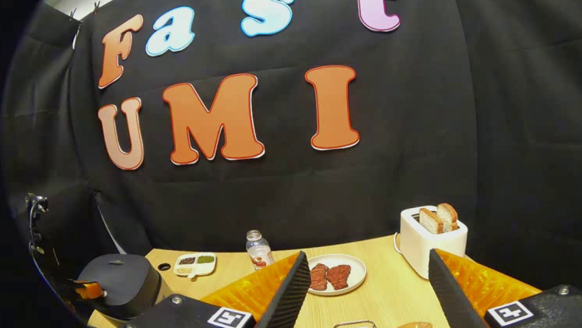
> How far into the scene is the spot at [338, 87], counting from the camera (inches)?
30.9
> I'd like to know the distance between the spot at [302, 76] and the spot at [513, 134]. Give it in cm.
76.3
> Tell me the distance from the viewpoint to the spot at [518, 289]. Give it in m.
0.060
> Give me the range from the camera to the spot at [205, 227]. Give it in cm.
92.4
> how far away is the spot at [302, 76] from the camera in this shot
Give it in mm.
788
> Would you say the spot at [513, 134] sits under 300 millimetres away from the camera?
no
